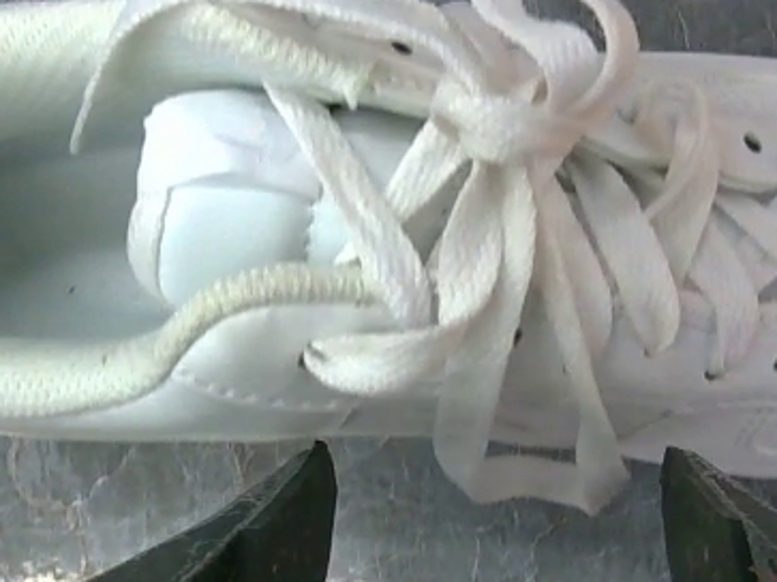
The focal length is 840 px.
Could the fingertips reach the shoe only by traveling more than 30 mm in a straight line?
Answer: yes
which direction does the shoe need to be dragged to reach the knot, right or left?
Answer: right
